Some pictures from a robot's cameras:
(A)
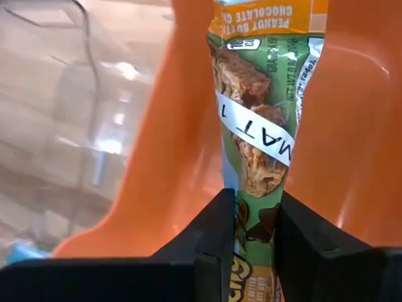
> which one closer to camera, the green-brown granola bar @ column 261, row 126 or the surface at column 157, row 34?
the green-brown granola bar @ column 261, row 126
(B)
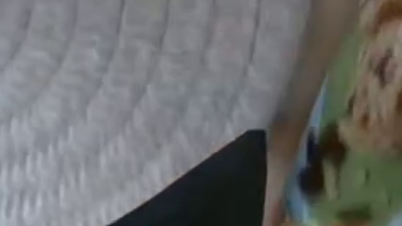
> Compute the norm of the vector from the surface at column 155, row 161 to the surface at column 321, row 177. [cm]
about 4.6 centimetres
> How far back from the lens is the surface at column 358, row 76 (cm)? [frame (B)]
about 9.3 centimetres
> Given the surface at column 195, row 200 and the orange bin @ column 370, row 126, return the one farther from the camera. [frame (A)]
the surface at column 195, row 200
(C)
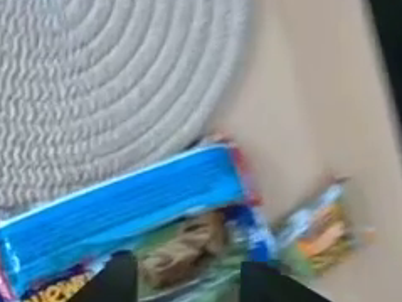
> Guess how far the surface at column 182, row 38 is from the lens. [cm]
about 26.6 centimetres
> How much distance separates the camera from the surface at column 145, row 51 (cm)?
about 25.6 centimetres
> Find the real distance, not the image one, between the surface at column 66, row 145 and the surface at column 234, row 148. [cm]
about 7.7 centimetres
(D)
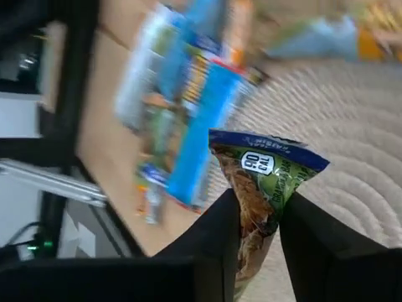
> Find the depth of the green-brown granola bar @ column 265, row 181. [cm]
about 8.5 centimetres
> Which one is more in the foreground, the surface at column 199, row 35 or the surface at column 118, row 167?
the surface at column 199, row 35
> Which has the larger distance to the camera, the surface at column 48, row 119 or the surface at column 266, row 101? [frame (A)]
the surface at column 48, row 119
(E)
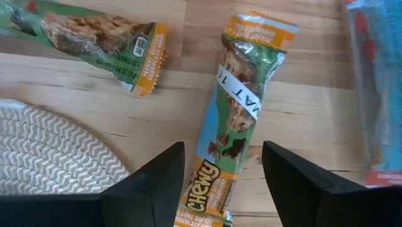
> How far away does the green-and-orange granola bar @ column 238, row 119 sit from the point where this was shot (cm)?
about 11.6 centimetres
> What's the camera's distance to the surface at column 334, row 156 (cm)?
about 13.4 centimetres
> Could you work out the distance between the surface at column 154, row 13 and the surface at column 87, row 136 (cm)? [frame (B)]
about 3.9 centimetres
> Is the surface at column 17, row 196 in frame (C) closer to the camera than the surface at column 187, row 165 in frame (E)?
no
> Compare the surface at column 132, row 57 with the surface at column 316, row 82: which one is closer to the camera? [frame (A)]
the surface at column 316, row 82
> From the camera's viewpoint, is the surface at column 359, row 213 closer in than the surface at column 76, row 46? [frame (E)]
yes
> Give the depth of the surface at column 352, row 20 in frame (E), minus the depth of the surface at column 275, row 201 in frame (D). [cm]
4.0 centimetres
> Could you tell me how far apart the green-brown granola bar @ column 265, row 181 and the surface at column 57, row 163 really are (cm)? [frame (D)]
about 44.4 centimetres
